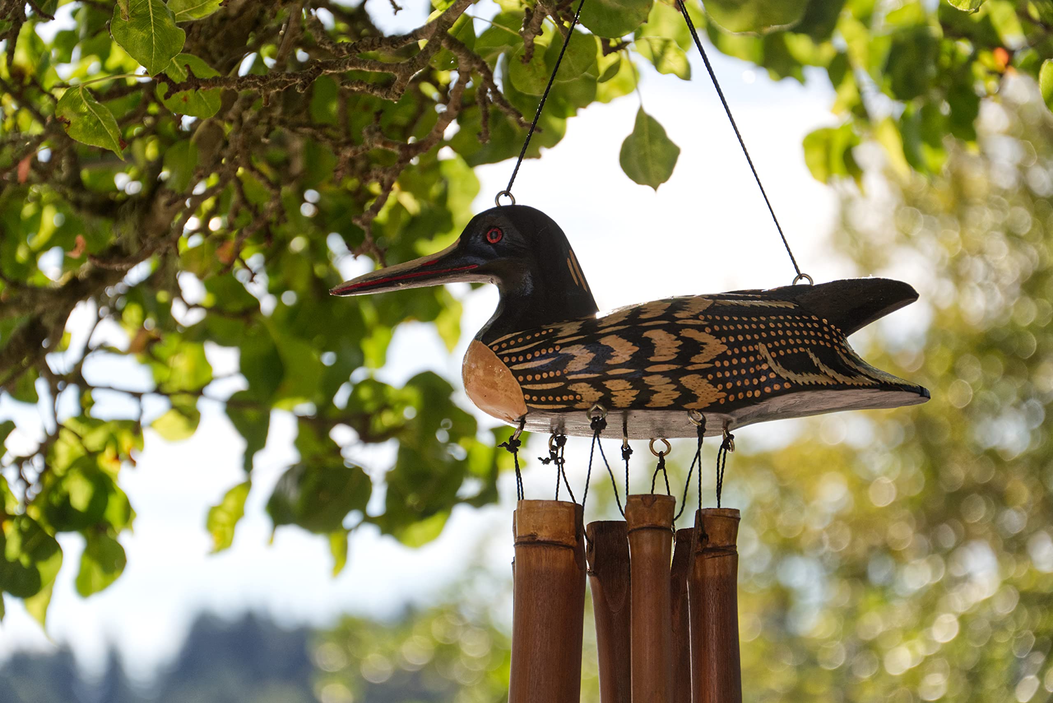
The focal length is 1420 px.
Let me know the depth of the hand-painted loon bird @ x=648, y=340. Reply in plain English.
That's 63.5 cm.

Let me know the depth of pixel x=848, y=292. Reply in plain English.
That's 69.1 cm.

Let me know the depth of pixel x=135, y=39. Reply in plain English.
That's 64.0 cm.

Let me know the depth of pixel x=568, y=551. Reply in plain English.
That's 64.4 cm.

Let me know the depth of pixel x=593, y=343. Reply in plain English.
That's 64.0 cm.

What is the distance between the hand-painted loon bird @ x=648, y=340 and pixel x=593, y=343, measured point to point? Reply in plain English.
It's about 2.5 cm.

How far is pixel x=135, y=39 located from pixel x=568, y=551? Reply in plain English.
Straight line: 30.2 cm.

